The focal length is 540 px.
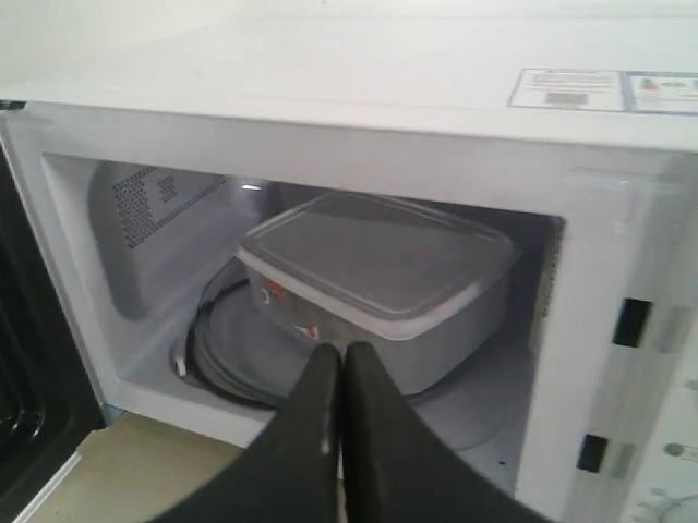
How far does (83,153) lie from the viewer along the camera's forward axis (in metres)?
0.29

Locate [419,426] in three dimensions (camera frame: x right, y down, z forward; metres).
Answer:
(0.011, 0.029, 0.083)

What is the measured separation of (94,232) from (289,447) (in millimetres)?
326

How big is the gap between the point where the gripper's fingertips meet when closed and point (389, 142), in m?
0.12

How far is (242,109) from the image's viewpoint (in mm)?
253

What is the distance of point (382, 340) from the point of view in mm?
321

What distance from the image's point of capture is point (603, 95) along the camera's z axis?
23.2cm

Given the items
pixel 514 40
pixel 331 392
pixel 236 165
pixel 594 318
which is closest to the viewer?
pixel 331 392

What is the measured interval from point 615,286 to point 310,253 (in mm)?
230

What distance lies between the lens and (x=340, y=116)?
235 millimetres

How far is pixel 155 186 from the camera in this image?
1.454 feet

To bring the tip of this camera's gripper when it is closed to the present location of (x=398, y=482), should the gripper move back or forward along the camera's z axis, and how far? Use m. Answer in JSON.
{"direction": "back", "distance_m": 0.053}

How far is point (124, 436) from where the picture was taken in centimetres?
42.1

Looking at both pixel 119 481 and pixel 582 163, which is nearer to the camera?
pixel 582 163

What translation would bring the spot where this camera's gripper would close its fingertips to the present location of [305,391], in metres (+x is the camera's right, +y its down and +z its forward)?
(-0.007, -0.006, -0.028)

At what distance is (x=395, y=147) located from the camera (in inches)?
8.70

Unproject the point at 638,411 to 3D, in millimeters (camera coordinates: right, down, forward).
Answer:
(114, 67, 212)

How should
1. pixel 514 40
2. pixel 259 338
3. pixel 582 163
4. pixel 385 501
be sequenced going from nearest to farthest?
1. pixel 385 501
2. pixel 582 163
3. pixel 514 40
4. pixel 259 338

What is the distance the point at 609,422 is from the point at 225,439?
0.26m

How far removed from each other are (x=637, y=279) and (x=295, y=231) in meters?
0.28

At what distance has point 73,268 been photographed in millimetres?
338

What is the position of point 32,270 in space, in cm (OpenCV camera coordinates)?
(-18.6, 1.9, 32.0)

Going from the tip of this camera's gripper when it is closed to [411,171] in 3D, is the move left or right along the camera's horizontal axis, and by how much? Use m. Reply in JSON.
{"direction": "right", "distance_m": 0.028}

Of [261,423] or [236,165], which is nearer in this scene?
[236,165]

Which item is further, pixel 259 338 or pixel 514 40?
pixel 259 338

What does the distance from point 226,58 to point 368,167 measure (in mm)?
188

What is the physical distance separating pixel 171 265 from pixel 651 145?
0.38m
